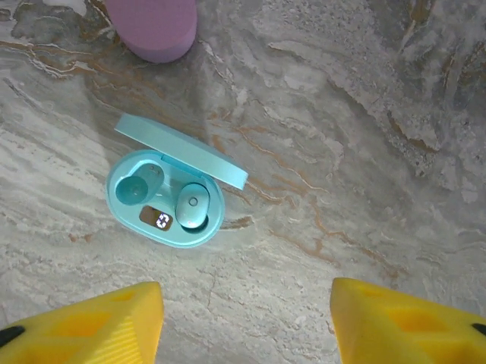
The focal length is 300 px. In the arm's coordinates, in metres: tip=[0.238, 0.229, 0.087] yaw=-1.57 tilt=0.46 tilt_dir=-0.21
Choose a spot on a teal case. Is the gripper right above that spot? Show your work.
Teal case: at (121, 201)
Going straight down, the gripper lands at: (233, 245)
Offset right in the picture ≈ -0.054 m
Offset up in the picture ≈ 0.027 m
Picture right, in the arm's axes = (cos(yaw), sin(yaw)) = (cos(-1.57), sin(-1.57)) = (0.001, -1.000)
Picture up, in the arm's axes = (-sin(yaw), cos(yaw)) = (1.000, 0.001)
Move = offset right × picture right + offset up × picture up = -0.054 × (0.001, -1.000) + 0.027 × (1.000, 0.001) = (0.027, 0.054) m
Goal = tip + move = (0.238, 0.229) + (0.027, 0.054) = (0.265, 0.283) m
Distance to move = √(0.027² + 0.054²) = 0.060 m
Lined up (within 0.02 m)? 0.060 ≥ 0.02, so no
